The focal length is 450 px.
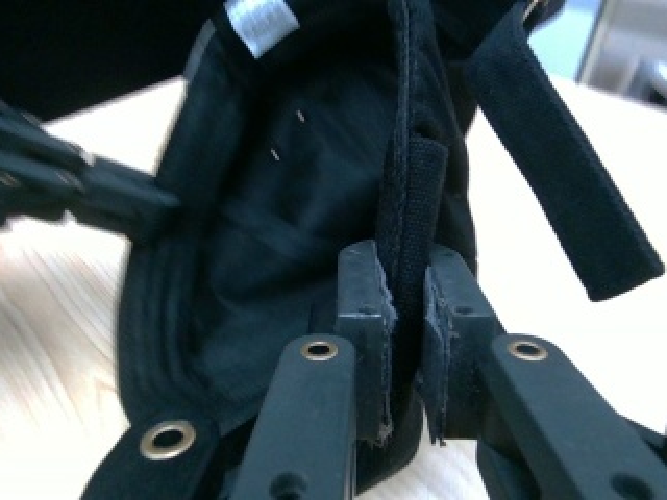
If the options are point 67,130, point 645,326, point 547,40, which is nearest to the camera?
point 645,326

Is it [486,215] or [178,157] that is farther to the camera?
[486,215]

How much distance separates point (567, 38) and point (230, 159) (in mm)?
1297

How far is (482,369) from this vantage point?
0.238 feet

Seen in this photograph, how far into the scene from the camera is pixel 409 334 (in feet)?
0.301

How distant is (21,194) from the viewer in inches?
6.77

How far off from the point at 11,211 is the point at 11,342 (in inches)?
3.83

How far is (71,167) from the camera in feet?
0.622

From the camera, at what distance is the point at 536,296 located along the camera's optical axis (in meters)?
0.242

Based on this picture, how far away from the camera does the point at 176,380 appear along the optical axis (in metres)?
0.197

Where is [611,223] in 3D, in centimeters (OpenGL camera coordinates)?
(5.8, 0.5, -9.1)

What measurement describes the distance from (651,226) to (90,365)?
0.333 m

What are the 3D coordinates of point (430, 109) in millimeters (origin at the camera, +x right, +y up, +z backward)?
(20, 29, -92)

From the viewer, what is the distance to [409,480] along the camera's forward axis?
177 millimetres

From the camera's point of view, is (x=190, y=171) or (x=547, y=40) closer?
(x=190, y=171)

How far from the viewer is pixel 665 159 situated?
334 mm

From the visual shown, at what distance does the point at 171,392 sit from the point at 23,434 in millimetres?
67
